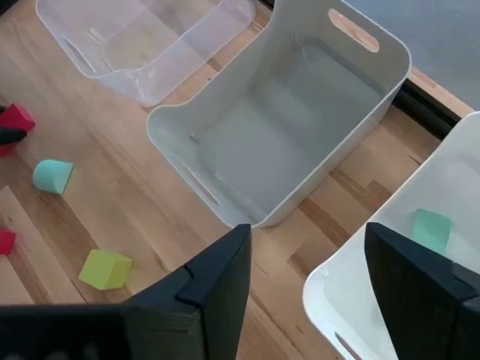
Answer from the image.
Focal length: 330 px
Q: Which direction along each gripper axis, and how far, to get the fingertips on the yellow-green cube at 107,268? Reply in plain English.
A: Using the gripper's own axes, the move from the fingertips to the yellow-green cube at 107,268 is 17.5cm to the left, 12.8cm down and 16.0cm forward.
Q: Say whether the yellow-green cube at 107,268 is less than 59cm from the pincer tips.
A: Yep.
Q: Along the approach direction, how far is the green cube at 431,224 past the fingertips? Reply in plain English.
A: Moving straight along its axis, the tool tip reaches the level of the green cube at 431,224 after 15.2cm.
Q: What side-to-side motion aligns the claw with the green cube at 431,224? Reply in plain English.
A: To line the gripper up with the green cube at 431,224, it needs to move 11.9cm to the right.
